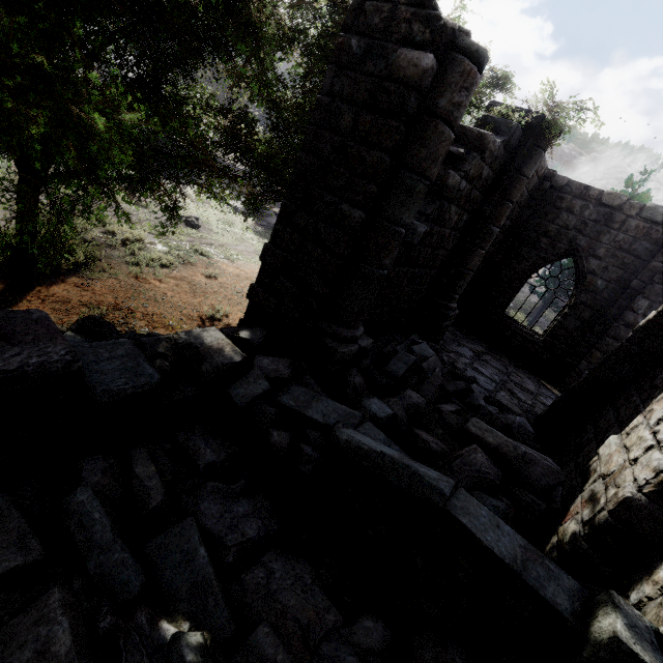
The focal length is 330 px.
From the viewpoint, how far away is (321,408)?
405cm

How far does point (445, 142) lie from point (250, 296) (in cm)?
343

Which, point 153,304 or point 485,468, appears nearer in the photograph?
point 485,468

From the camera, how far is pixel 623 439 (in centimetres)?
367

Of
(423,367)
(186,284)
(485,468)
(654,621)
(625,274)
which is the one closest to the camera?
(654,621)

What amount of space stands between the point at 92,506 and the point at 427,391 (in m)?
5.09

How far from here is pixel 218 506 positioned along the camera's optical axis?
337 centimetres

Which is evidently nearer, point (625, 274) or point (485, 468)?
point (485, 468)

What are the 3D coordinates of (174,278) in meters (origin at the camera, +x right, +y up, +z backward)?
(-4.31, 1.47, -9.11)

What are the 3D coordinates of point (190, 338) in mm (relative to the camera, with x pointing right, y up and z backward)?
(-1816, -86, -4258)

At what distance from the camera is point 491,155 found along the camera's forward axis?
6719 mm

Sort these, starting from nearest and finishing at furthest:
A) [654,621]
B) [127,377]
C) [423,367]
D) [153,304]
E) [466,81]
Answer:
1. [654,621]
2. [127,377]
3. [466,81]
4. [423,367]
5. [153,304]

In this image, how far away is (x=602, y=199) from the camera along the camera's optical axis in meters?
10.5

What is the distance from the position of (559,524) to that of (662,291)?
384 inches

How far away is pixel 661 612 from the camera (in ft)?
7.63

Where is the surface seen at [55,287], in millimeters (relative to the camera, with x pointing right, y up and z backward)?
(-5495, 876, -6598)

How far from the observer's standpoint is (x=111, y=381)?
10.5 ft

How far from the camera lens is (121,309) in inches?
269

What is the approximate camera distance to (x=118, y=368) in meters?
3.38

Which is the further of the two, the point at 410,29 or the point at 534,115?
the point at 534,115

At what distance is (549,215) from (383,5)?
10.4 metres

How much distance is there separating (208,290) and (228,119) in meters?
4.20

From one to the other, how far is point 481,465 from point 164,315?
6720 mm
